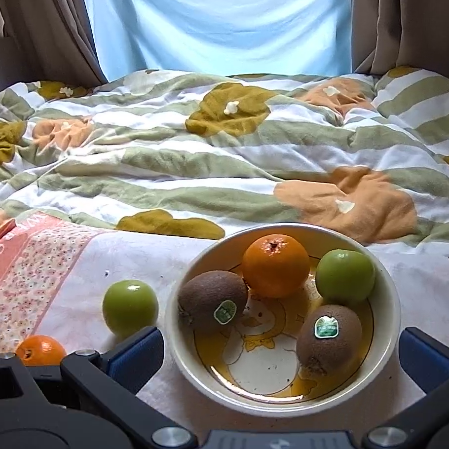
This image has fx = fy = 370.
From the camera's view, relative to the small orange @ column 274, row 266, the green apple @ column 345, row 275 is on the right.
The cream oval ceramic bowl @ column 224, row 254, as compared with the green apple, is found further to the left in the image.
